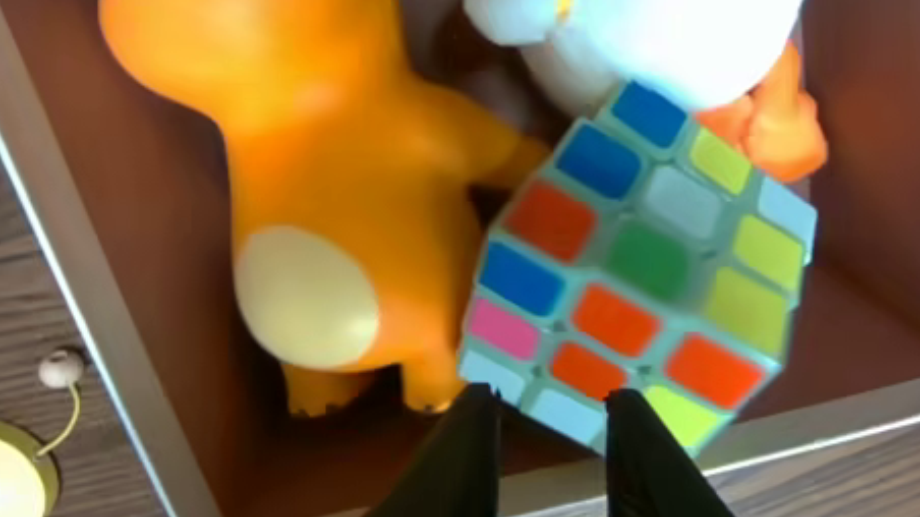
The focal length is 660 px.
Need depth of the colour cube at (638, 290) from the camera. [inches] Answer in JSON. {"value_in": 5.2}
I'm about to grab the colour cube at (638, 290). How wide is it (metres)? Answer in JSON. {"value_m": 0.063}
